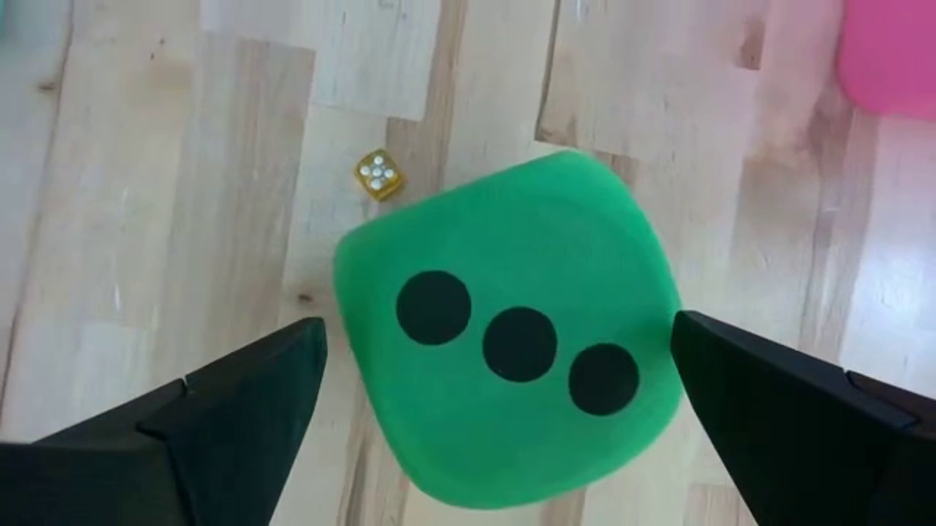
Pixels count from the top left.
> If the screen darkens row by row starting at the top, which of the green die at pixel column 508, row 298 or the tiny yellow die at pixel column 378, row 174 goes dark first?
the tiny yellow die
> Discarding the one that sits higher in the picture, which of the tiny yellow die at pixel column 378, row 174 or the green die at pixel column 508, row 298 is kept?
the green die
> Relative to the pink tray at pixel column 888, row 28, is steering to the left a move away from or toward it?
away from
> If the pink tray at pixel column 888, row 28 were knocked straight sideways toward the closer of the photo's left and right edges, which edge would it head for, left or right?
right
